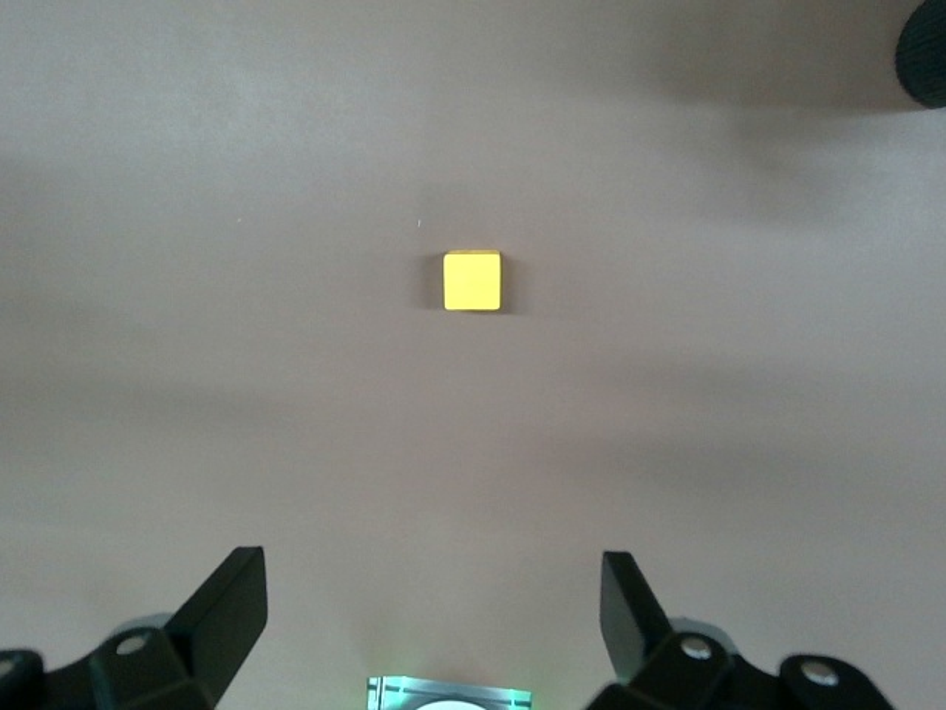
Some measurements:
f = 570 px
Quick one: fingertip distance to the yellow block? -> roughly 35 cm
